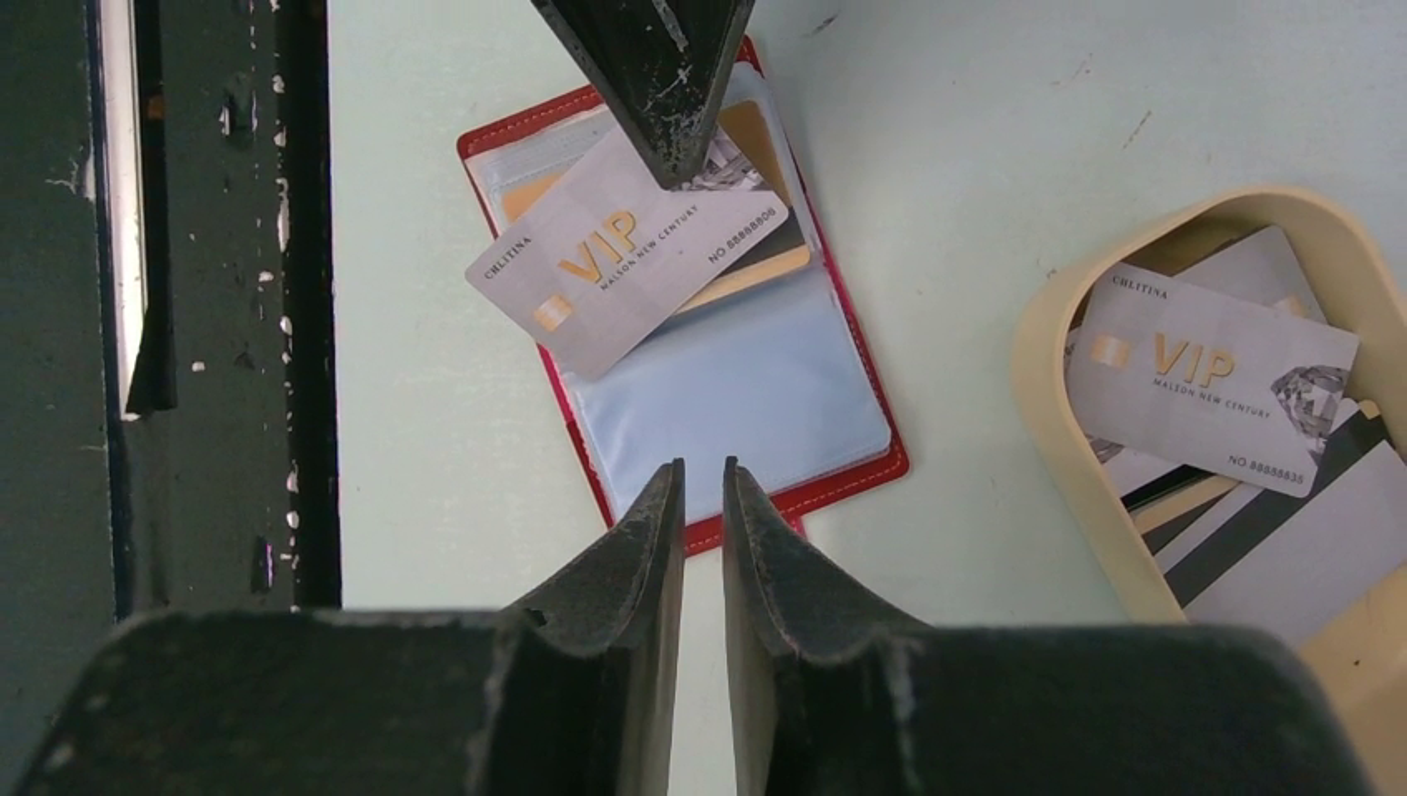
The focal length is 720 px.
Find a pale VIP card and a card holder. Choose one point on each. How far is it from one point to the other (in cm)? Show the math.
Pale VIP card: at (1208, 377), depth ≈ 22.0 cm
Card holder: at (749, 382), depth ≈ 24.1 cm
Offset in the image plane ≈ 14.1 cm
Depth offset = 24.1 - 22.0 = 2.1 cm
Straight-line distance = sqrt(offset in the image plane^2 + depth offset^2) = sqrt(14.1^2 + 2.1^2) = 14.3 cm
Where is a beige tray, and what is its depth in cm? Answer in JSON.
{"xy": [1356, 654], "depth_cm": 24.9}
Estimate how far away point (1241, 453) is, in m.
0.22
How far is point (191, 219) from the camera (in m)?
0.24
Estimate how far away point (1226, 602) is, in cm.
22.5
